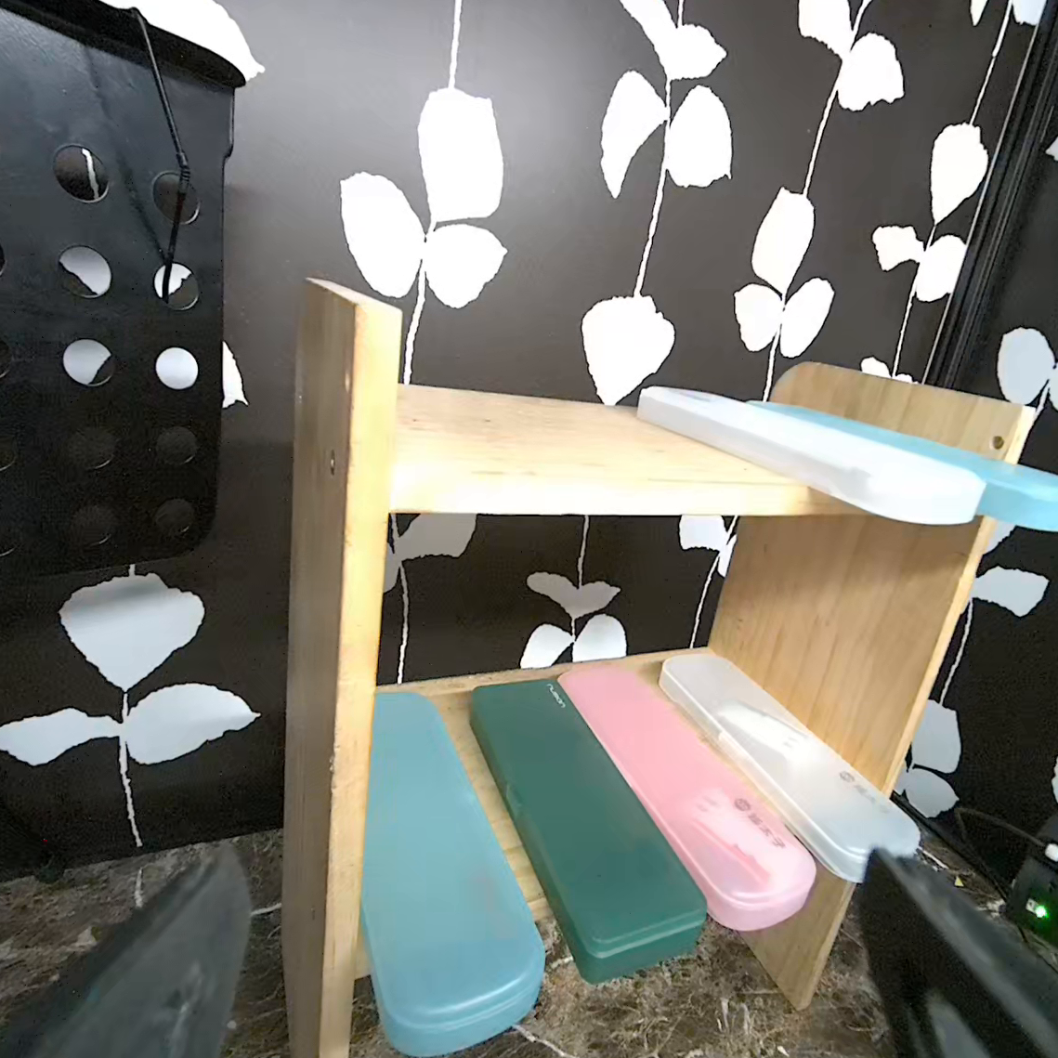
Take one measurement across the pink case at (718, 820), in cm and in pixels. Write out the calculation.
Physical span ≈ 20.2 cm
Opposite edges: (619, 669), (783, 919)
Span in pixels = √((783 - 619)² + (919 - 669)²) = 299 px
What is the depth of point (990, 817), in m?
0.787
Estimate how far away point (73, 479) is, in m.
0.344
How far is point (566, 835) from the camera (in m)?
0.340
